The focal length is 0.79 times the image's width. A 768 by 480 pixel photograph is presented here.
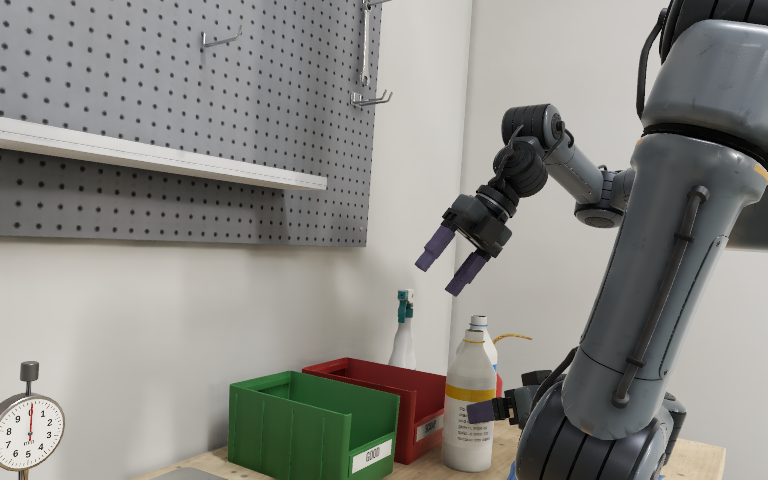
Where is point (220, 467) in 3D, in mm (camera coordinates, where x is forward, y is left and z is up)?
(958, 256, -356)

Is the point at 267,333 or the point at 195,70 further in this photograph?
the point at 267,333

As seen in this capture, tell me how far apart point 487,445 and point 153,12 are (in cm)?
83.6

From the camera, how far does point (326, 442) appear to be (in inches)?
34.39

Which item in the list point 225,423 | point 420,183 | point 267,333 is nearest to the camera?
point 225,423

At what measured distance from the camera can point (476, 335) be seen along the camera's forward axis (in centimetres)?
102.2

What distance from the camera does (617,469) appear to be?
0.43 metres

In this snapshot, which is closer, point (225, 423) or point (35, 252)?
point (35, 252)

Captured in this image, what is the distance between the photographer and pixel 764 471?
4.465 ft

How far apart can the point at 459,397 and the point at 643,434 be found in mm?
581

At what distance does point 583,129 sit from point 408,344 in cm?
75.4

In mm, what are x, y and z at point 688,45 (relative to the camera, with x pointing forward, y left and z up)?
(415, -207, 132)

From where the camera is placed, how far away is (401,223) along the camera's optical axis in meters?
1.51

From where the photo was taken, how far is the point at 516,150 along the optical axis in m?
0.93

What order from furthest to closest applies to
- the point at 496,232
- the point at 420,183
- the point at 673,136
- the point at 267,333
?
the point at 420,183, the point at 267,333, the point at 496,232, the point at 673,136

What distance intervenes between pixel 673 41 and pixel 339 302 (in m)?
0.97

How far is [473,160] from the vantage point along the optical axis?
5.769 feet

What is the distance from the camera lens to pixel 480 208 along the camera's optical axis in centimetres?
91.8

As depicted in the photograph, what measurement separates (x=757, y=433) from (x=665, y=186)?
1.24 metres

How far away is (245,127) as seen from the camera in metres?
1.02

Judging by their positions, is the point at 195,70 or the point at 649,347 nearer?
the point at 649,347

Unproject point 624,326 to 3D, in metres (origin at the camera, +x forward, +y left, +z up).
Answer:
(0.435, -0.171, -0.061)

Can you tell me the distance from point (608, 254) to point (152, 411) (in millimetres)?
1134
